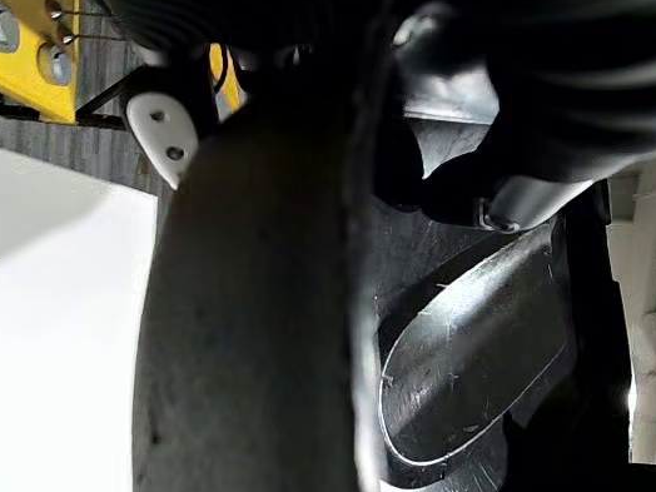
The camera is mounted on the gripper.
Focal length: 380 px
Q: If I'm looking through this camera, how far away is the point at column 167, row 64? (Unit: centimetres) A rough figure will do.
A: The camera sees the point at column 167, row 64 at a depth of 8cm.
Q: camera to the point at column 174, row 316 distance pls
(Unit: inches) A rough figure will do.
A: The camera sees the point at column 174, row 316 at a depth of 3in.
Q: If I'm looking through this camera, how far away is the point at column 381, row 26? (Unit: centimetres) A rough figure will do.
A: Seen from the camera, the point at column 381, row 26 lies at a depth of 6cm.
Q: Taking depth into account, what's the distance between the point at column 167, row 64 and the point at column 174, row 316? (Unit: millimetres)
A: The Euclidean distance from the point at column 167, row 64 to the point at column 174, row 316 measures 53mm.
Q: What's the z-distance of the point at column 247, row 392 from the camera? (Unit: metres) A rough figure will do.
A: In this image, the depth of the point at column 247, row 392 is roughly 0.06m.
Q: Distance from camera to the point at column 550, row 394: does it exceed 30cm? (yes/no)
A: no
